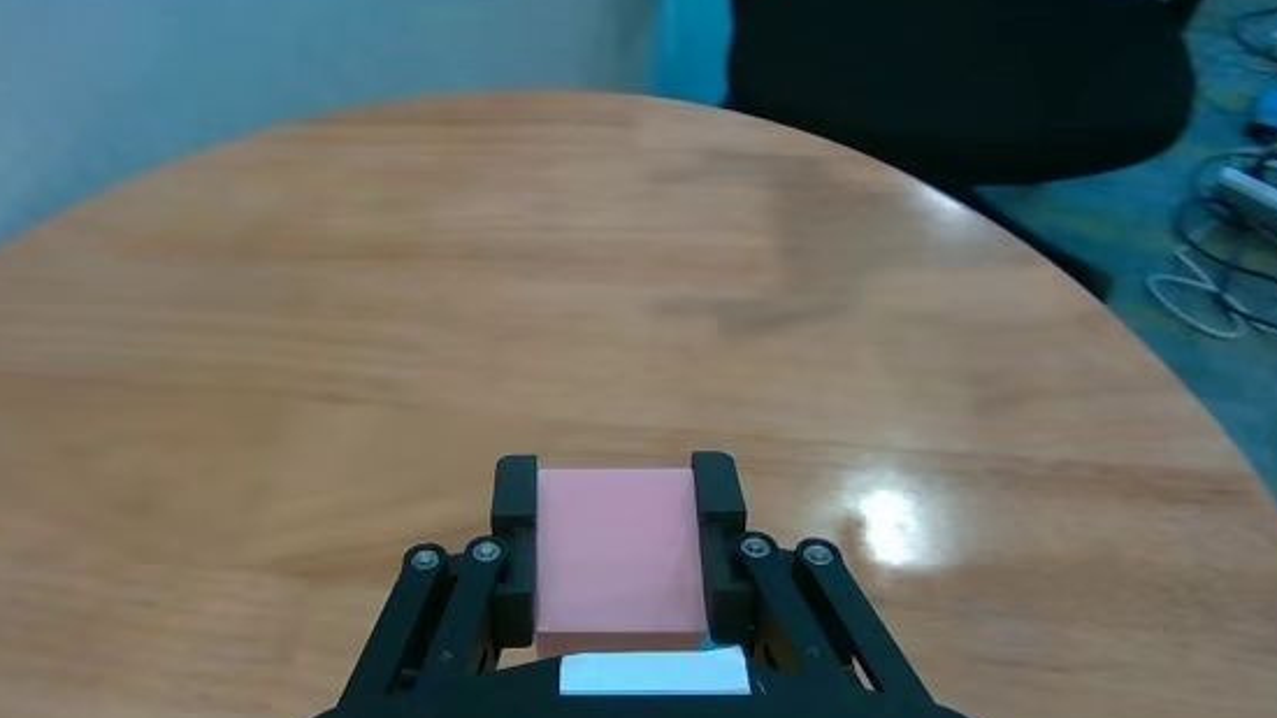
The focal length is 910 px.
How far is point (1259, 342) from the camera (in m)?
1.273
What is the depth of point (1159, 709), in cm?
25.2
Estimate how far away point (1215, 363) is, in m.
1.257
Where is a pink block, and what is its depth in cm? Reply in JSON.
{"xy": [618, 530], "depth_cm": 16.0}
